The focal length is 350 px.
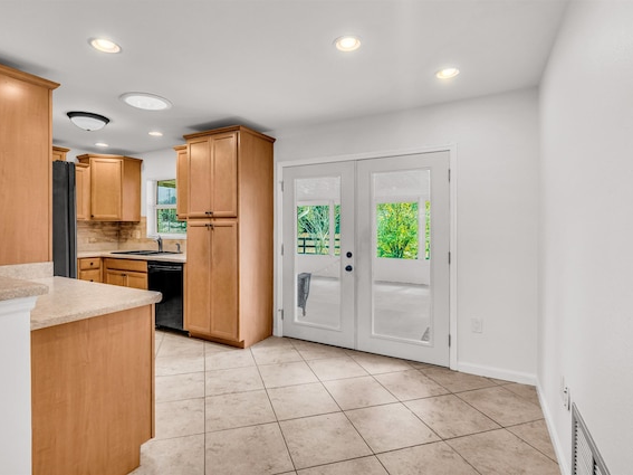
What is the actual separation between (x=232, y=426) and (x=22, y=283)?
1.61 meters

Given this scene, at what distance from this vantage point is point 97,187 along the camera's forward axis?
193 inches

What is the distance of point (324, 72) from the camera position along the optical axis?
2.56m

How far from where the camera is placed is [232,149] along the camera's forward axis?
3.61 m

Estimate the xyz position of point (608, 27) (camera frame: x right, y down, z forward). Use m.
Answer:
(0.99, -0.71, 1.24)

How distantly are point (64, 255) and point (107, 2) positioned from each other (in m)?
2.01

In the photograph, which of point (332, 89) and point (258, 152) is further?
point (258, 152)

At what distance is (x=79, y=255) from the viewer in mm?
4466

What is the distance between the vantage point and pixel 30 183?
7.50 feet

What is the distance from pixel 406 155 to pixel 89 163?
4386mm

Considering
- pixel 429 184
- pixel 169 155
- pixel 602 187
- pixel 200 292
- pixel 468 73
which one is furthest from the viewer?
pixel 169 155

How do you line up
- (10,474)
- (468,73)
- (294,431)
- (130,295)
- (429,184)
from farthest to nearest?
(429,184), (468,73), (294,431), (130,295), (10,474)

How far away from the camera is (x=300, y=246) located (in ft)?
13.0

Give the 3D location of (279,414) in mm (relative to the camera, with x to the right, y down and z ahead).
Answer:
(-254, 1201, 2374)

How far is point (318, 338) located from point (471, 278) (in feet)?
5.53

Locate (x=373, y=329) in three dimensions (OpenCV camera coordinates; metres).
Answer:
(0.57, 0.92, 3.55)

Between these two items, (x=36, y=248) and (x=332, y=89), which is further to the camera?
(x=332, y=89)

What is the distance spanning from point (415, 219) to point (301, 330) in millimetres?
1750

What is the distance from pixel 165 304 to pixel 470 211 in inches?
138

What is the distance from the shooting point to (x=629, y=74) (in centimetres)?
106

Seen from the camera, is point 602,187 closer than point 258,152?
Yes

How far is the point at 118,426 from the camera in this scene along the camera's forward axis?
1.68 metres

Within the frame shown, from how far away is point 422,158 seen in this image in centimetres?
329
